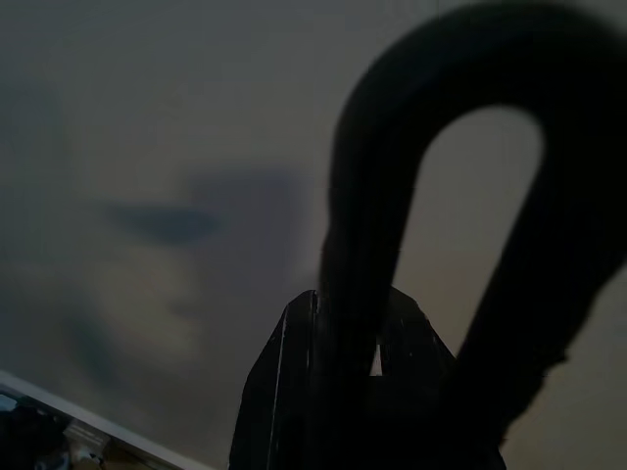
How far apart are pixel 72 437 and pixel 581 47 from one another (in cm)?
64.0

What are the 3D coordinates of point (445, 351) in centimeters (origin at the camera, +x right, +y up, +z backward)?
(2.6, -2.3, -7.8)

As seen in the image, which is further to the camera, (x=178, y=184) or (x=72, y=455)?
(x=72, y=455)

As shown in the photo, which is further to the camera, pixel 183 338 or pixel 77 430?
pixel 77 430

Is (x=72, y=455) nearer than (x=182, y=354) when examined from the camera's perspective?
No

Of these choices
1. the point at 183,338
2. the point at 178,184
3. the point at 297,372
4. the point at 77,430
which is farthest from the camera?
the point at 77,430

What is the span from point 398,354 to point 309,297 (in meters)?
0.023

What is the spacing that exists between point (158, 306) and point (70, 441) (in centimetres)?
37.8

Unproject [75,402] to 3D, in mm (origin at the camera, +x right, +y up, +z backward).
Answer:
(-284, -205, -472)

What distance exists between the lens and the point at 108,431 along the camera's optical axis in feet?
1.635

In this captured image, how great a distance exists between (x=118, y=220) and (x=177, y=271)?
47 mm

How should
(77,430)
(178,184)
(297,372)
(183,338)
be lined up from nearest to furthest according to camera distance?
1. (297,372)
2. (178,184)
3. (183,338)
4. (77,430)

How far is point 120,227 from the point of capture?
9.49 inches

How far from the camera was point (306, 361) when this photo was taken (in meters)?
0.074

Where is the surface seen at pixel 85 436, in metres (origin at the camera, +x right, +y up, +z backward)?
(-0.291, -0.262, -0.505)

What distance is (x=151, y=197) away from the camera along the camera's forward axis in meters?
0.216

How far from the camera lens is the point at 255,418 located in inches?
2.59

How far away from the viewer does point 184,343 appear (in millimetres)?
301

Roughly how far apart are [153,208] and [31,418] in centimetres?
46.8

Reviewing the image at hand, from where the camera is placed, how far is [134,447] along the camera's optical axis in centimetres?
50.0

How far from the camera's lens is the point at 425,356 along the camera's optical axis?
0.075 metres

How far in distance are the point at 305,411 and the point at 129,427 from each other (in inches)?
19.28

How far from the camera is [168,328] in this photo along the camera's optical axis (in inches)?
11.65
